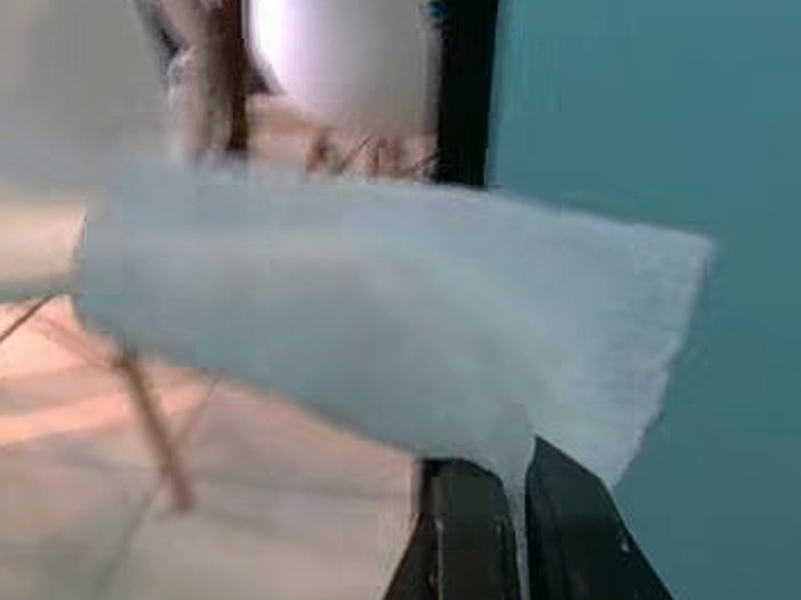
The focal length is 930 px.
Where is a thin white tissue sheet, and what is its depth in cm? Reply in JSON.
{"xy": [373, 304], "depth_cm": 12.0}
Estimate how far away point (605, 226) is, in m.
0.125
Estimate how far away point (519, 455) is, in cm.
10.6
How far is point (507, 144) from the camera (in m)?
0.458
